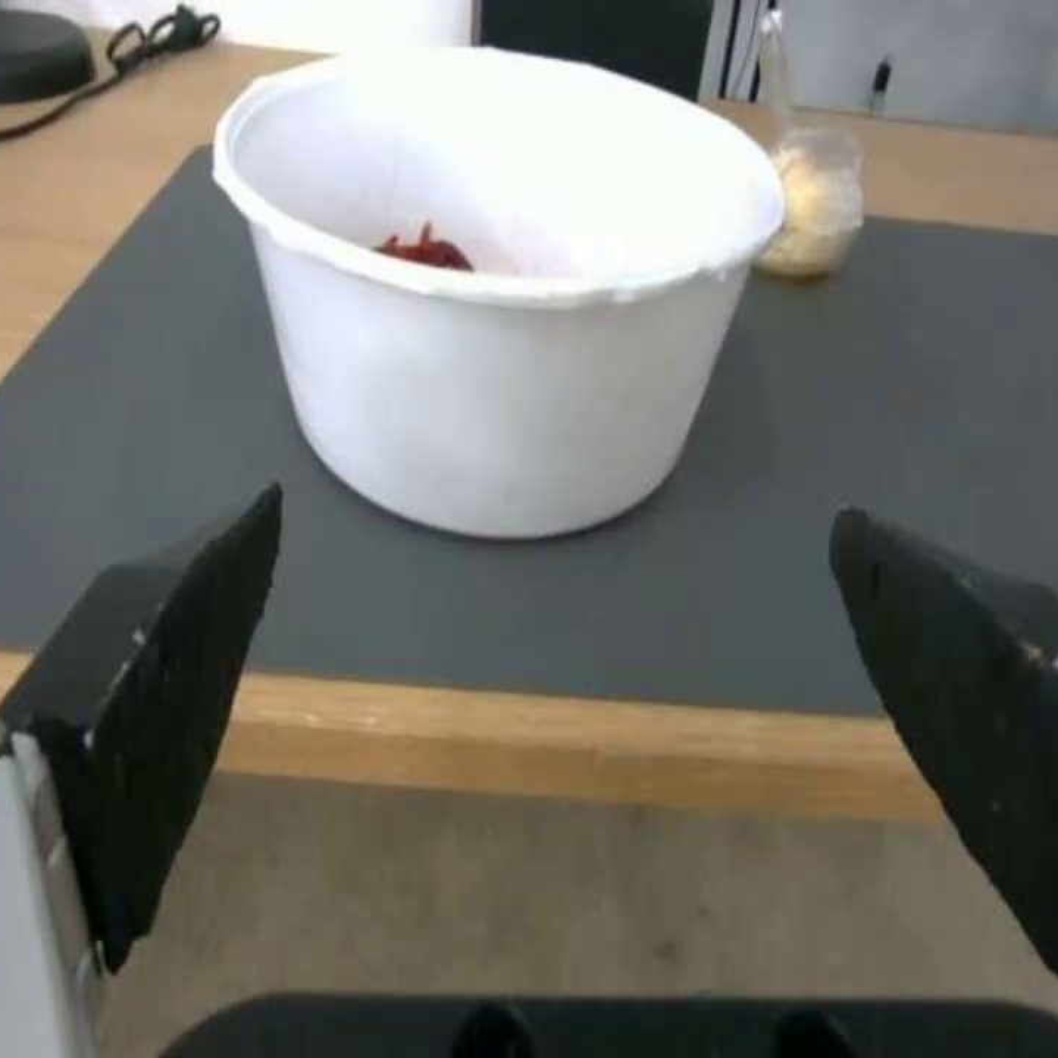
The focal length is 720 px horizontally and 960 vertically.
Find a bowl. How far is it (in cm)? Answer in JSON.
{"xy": [500, 324], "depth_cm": 21.9}
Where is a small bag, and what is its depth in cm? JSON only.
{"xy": [813, 206], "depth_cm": 44.0}
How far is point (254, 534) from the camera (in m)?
0.116
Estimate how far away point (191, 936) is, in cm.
97.5
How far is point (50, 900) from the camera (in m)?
0.065
